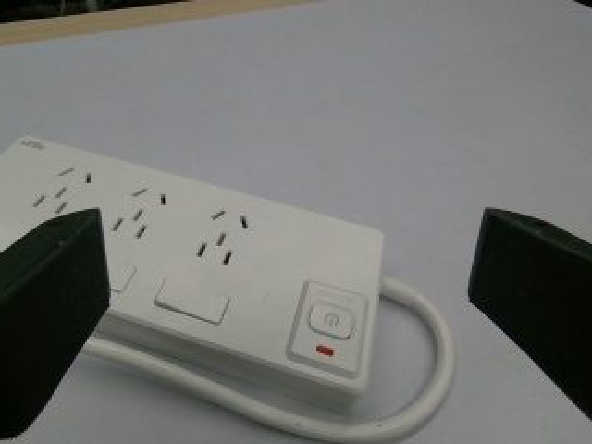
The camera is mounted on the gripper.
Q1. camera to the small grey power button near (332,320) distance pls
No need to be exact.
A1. 0.17 m

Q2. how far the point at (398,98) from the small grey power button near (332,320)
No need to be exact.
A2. 0.23 m

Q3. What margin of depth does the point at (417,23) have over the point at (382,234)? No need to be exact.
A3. 0.24 m

